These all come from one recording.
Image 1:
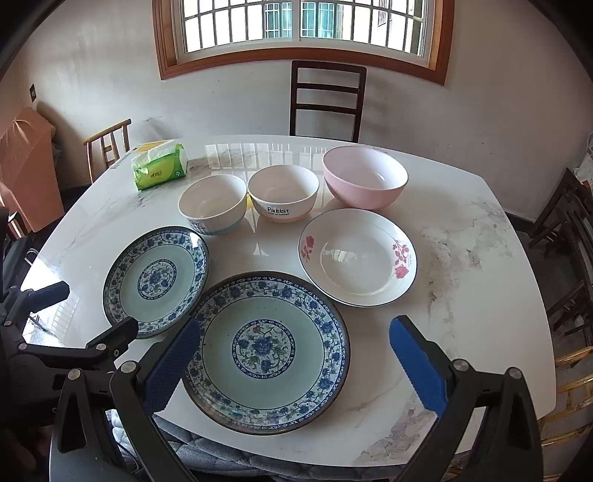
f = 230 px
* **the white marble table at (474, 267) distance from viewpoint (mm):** 323
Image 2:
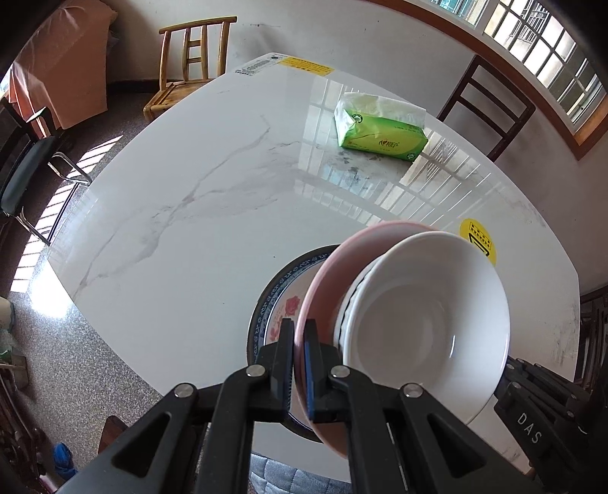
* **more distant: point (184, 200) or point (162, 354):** point (184, 200)
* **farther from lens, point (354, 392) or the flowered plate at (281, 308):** flowered plate at (281, 308)
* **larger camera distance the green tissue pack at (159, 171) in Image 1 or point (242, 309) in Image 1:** green tissue pack at (159, 171) in Image 1
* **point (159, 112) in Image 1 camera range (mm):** 1052
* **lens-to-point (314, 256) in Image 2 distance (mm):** 218
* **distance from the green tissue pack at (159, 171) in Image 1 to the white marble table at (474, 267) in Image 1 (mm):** 696
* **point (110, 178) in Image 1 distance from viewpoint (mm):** 537
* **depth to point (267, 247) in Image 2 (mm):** 255
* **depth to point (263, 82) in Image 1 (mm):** 925
